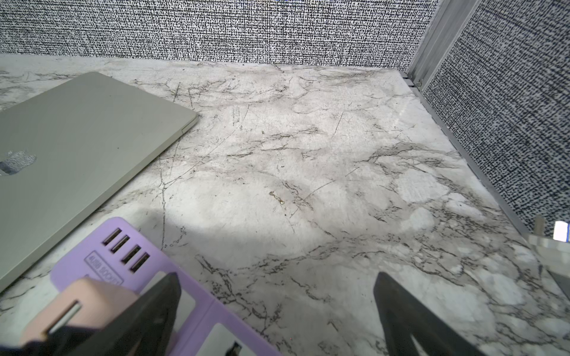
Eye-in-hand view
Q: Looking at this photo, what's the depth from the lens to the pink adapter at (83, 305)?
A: 8.0cm from the camera.
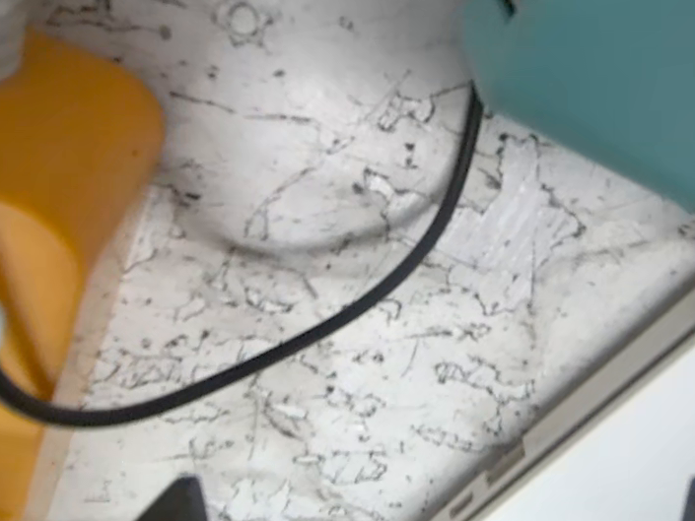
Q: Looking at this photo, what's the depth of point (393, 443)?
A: 15.5cm from the camera.
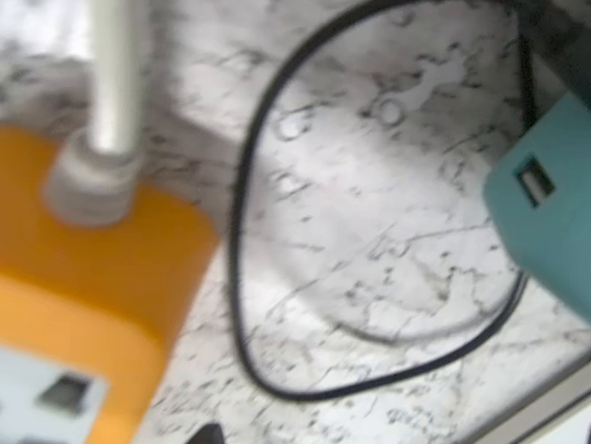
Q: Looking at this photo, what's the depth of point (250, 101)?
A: 9.9cm from the camera.
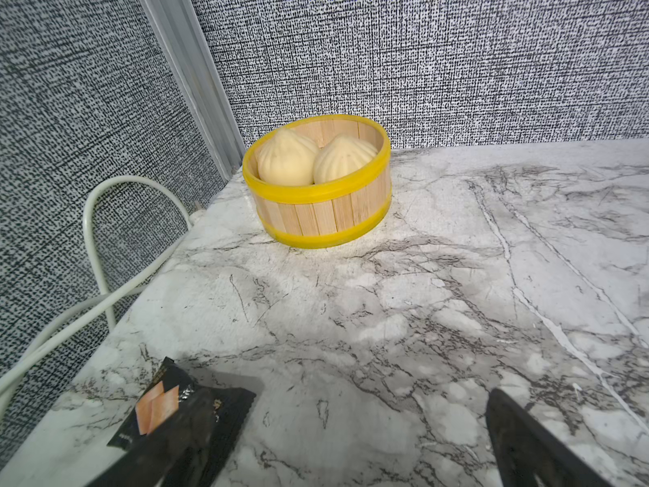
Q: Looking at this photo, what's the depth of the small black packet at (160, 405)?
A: 17.6cm from the camera.
